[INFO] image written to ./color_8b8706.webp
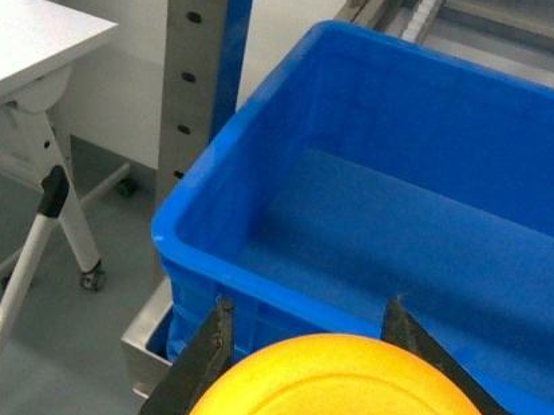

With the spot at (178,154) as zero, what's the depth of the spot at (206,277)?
-17.2 cm
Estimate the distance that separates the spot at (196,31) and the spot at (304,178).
23.4 cm
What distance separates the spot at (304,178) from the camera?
58.0 cm
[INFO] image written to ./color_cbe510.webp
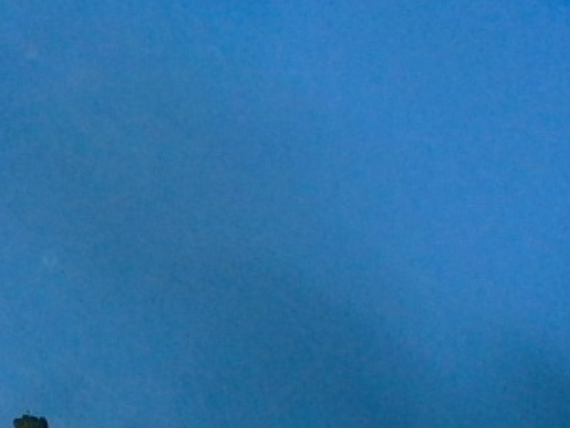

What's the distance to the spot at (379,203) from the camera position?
15.3 cm
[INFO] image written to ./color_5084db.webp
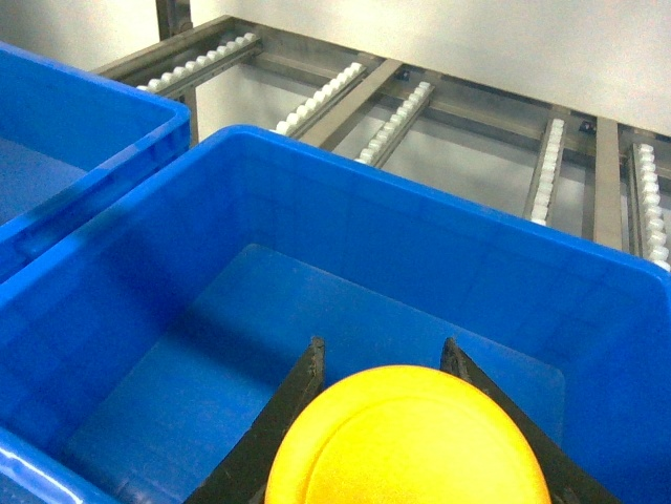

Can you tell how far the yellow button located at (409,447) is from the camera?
6.0 cm
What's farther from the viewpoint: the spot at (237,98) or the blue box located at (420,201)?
The spot at (237,98)
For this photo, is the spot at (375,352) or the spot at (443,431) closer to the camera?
The spot at (443,431)
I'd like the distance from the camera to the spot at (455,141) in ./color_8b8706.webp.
52.4 cm
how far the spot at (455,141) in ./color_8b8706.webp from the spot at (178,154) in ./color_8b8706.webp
26.5 cm
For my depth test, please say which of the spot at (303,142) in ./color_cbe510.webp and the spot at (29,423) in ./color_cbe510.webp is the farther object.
The spot at (303,142) in ./color_cbe510.webp
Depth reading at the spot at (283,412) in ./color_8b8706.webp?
6.3 cm
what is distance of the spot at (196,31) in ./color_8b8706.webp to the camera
38.6 cm
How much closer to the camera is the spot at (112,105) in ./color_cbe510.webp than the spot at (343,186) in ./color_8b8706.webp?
42.5 cm
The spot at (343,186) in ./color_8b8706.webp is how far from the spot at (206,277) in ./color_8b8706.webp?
31.3 cm
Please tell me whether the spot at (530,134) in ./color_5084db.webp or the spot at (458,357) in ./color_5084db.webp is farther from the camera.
The spot at (530,134) in ./color_5084db.webp
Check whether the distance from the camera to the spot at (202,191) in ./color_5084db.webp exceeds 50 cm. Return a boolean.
False
